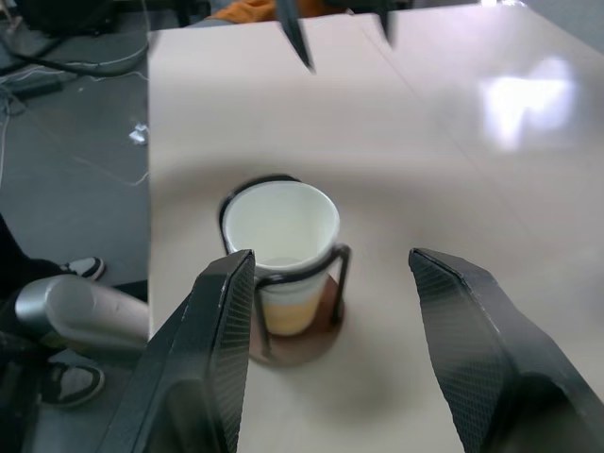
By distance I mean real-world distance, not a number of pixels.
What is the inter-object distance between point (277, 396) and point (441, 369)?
0.755 ft

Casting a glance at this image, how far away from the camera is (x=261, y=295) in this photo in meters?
0.24

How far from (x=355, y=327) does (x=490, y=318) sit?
0.26 meters

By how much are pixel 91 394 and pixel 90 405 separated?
0.110 ft

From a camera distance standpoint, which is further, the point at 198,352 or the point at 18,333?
the point at 18,333

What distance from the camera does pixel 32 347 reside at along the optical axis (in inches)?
15.12

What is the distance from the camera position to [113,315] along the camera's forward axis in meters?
0.48

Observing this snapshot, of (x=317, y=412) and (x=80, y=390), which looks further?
(x=80, y=390)

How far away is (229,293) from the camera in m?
0.07

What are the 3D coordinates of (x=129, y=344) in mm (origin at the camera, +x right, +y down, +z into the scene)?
(-230, 161, 509)

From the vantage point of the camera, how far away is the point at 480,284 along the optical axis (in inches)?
2.89

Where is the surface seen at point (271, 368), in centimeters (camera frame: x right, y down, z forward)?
(-2.1, 11.2, 29.6)

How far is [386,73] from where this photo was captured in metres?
0.59

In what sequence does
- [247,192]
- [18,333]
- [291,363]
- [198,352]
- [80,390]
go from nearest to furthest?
[198,352]
[247,192]
[291,363]
[18,333]
[80,390]

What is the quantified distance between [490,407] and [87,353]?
20.43 inches

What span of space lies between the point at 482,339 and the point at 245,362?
1.84 inches

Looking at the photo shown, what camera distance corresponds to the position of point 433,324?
0.09 metres

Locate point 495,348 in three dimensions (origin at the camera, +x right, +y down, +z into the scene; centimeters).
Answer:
(3.4, 2.1, 6.3)

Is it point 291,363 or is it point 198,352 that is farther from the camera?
point 291,363

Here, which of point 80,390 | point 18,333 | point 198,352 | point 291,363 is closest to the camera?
point 198,352

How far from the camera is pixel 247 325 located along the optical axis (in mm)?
84

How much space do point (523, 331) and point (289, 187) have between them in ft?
0.63

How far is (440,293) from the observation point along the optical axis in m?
0.08
